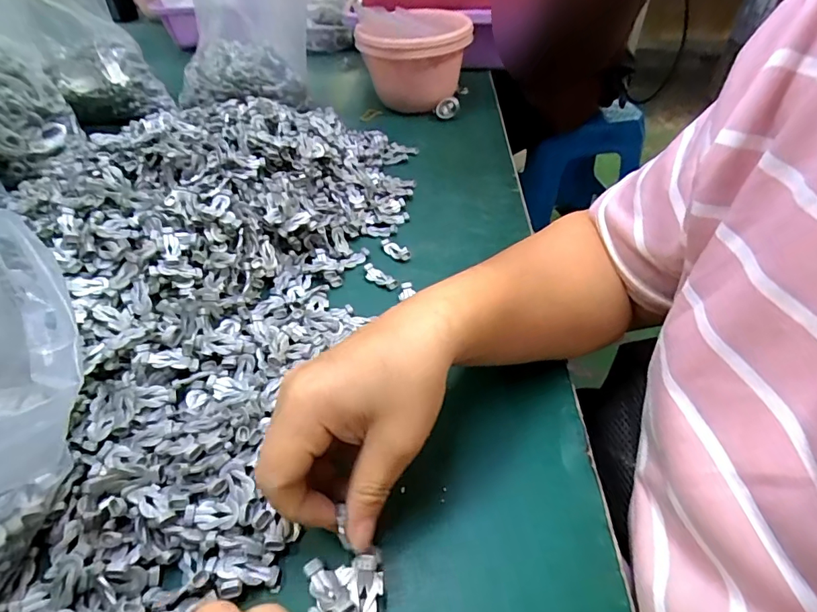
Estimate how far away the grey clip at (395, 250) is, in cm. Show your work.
Edge pixels: (381, 245), (410, 257)
Real size ~ 2.9 cm
Size in pixels = sqrt((410 - 381)**2 + (257 - 245)**2) = 31 px
Focal length ~ 480 px
Distance from the camera = focal length * real size / size in pixels = 480 * 2.9 / 31 = 44.9 cm
